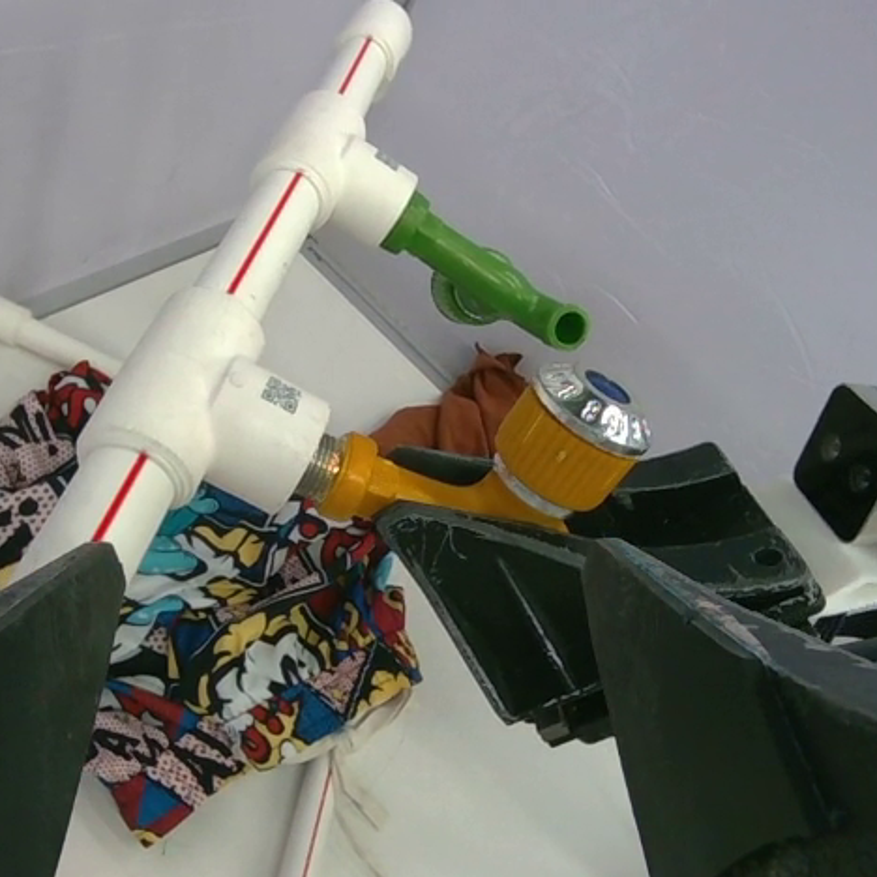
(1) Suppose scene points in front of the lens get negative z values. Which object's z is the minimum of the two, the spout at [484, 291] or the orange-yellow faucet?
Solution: the spout
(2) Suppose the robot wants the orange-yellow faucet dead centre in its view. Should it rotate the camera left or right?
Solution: right
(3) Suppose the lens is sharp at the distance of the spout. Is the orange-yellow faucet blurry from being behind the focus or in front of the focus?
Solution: in front of the focus
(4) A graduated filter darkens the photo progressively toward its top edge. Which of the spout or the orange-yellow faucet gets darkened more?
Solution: the spout
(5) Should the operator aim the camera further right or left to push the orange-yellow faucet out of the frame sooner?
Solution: left
